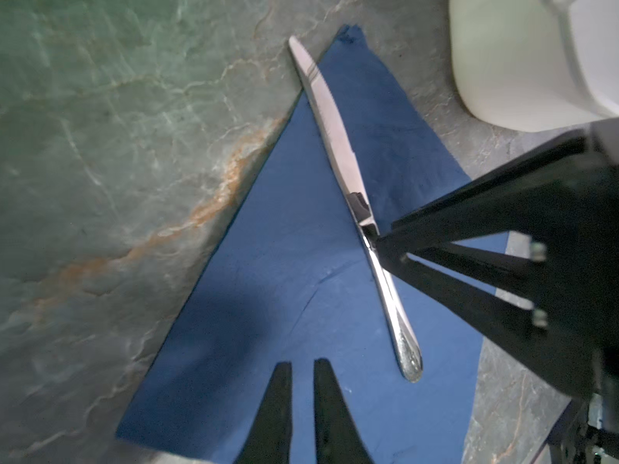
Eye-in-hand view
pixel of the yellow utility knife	Yellow utility knife not visible
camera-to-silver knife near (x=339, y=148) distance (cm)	13.5
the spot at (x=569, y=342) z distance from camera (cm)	7.8
